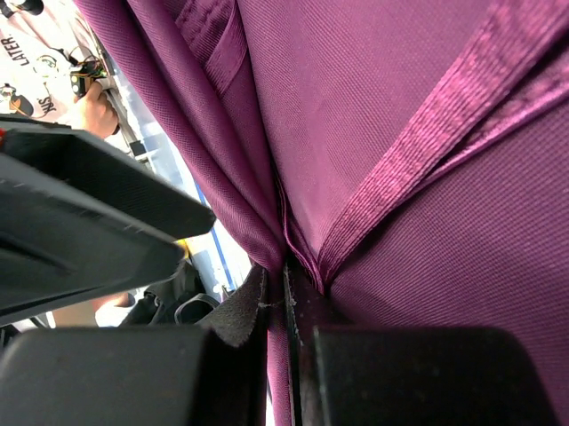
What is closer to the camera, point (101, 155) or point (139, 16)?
point (139, 16)

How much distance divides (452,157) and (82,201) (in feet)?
0.337

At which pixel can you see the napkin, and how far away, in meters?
[373, 115], 0.087 meters

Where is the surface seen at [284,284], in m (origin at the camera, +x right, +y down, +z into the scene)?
(0.000, 0.025, 0.124)

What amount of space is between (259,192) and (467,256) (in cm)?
7.5

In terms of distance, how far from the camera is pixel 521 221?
66 mm

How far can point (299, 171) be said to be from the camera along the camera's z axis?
0.123m

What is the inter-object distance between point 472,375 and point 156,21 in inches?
4.86

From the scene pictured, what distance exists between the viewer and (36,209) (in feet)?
0.343

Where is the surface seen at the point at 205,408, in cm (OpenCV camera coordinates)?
(-0.8, 2.1, 3.7)

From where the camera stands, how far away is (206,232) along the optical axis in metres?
0.177

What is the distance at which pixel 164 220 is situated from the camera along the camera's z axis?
17.6 cm

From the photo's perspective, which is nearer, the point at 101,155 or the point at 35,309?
the point at 35,309

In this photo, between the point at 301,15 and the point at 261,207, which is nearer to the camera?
the point at 301,15

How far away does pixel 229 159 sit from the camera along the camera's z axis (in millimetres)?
125

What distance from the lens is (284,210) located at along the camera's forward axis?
0.136 meters

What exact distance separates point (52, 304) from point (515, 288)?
0.131m

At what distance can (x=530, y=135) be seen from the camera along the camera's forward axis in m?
0.061
